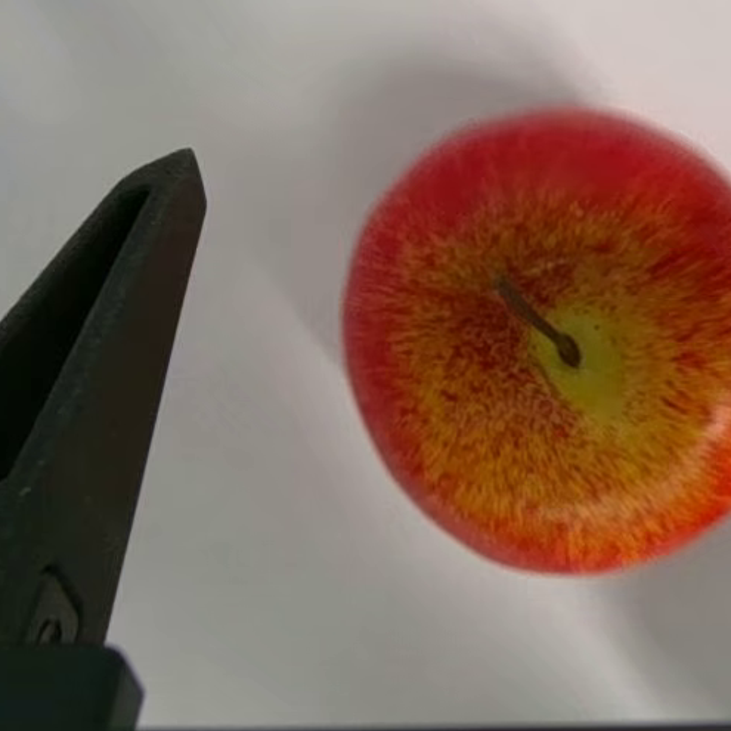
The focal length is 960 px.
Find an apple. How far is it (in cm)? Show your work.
Position in the image: (575, 310)
Opposite edges: (431, 150), (709, 526)
Size in the image = sqrt((709 - 431)^2 + (526 - 150)^2) = 468 px
Real size ≈ 7.8 cm
Distance = focal length * real size / size in the image = 960 * 7.8 / 468 = 16.0 cm
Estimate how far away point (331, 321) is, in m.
0.229
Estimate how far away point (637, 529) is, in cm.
15.0
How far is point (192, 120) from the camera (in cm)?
23.9
